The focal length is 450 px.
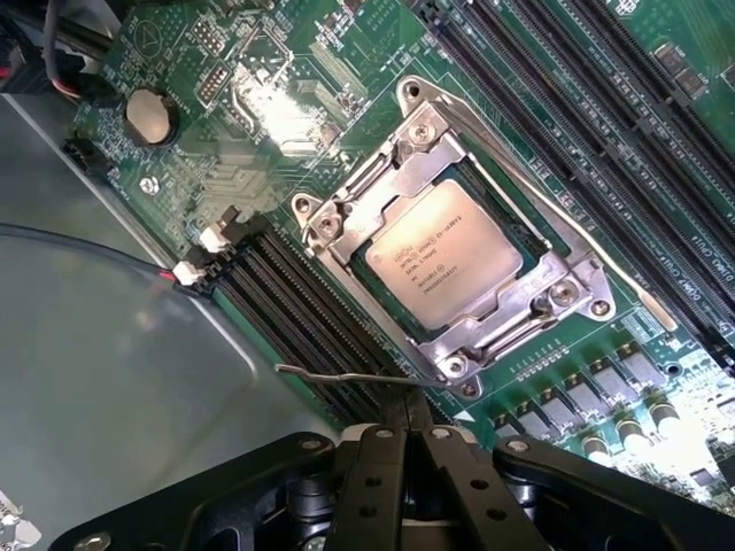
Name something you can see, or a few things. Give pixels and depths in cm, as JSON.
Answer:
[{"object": "cpu", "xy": [445, 254], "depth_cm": 15.3}]

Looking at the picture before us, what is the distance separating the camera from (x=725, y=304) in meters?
0.137

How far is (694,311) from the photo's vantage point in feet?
0.455

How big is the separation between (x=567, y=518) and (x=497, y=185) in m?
0.091

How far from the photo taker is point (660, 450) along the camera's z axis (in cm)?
16.1

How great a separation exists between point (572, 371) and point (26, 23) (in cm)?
25.6

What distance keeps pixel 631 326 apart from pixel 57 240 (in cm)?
20.4

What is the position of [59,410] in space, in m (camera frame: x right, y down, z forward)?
(-0.090, 0.038, 0.131)

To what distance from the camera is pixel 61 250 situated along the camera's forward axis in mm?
163

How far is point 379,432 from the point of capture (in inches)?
4.53

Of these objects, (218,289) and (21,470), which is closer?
(21,470)

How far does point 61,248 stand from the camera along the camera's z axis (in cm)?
16.4

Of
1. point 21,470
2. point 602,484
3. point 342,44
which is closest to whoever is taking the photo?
point 602,484

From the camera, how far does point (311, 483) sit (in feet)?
0.326

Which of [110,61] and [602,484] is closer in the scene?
[602,484]

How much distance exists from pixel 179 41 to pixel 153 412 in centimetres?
13.4

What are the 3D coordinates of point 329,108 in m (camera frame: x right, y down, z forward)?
(-0.013, -0.060, 0.157)

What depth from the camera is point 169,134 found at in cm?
17.6
